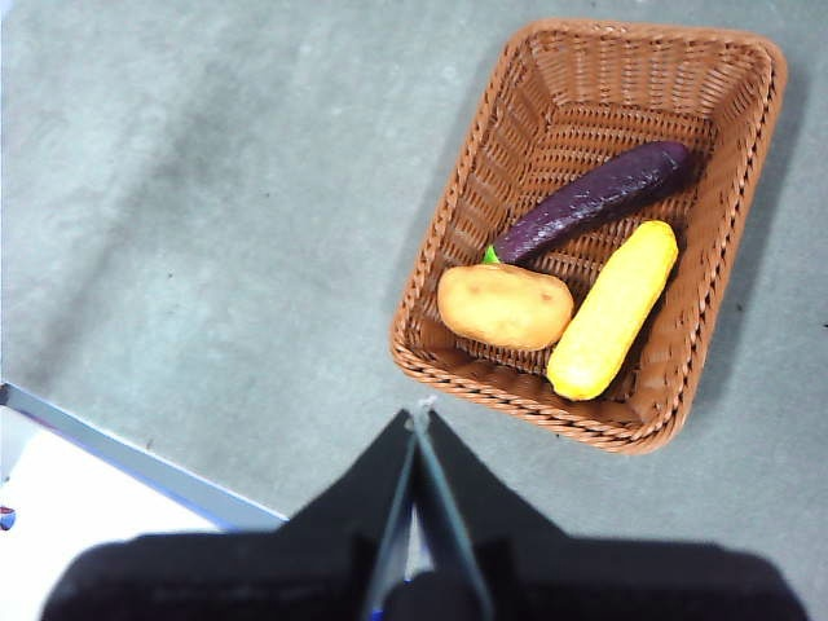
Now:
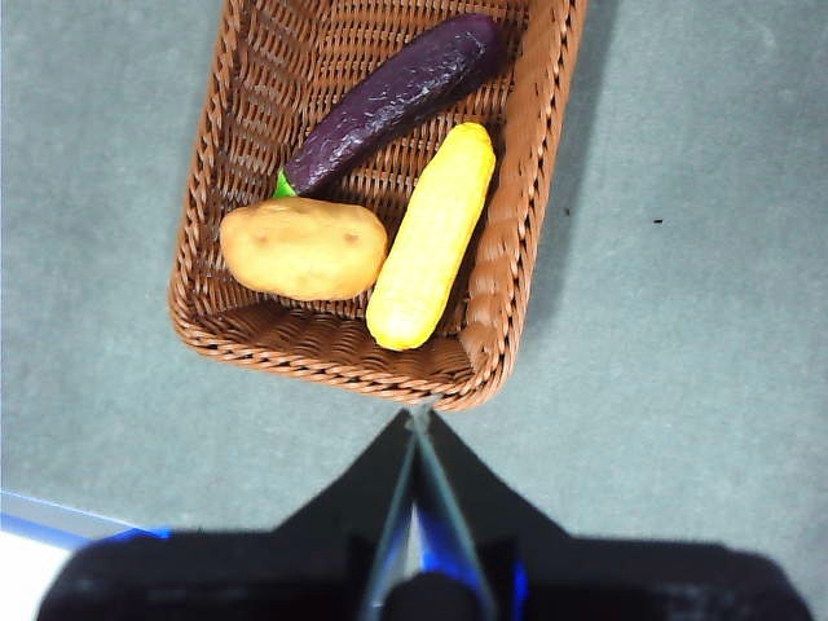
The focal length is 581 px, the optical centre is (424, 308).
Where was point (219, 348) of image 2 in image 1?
[423, 371]
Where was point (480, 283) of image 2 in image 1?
[653, 355]
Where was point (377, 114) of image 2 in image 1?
[579, 207]
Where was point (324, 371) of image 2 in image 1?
[508, 402]
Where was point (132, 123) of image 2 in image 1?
[375, 206]
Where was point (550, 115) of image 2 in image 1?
[734, 217]
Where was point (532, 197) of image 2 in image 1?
[713, 279]
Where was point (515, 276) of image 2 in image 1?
[693, 343]
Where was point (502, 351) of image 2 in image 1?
[675, 407]
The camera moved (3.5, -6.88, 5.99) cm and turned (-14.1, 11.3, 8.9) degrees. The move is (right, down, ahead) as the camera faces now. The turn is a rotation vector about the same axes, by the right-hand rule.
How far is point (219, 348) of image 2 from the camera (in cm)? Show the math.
In image 1: (423, 371)
Lens distortion: small
Corrected for the turn = (423, 371) rotated by (14.1, -11.3, -8.9) degrees = (305, 236)
Parallax in y = 236 - 348 = -112 px
Pixels from centre = 236 - 308 = -72 px
Depth = (focal length * move down - pixels from centre * move ahead) / parallax = (581 * (-6.88) - (-72) * 5.99) / (-112) = (-3997.28 - (-431.28)) / (-112) = -3566 / (-112) = 31.8 cm
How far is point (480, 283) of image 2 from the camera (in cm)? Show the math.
In image 1: (653, 355)
Lens distortion: small
Corrected for the turn = (653, 355) rotated by (14.1, -11.3, -8.9) degrees = (525, 186)
Parallax in y = 186 - 283 = -97 px
Pixels from centre = 186 - 308 = -122 px
Depth = (focal length * move down - pixels from centre * move ahead) / parallax = (581 * (-6.88) - (-122) * 5.99) / (-97) = (-3997.28 - (-730.78)) / (-97) = -3266.5 / (-97) = 33.7 cm
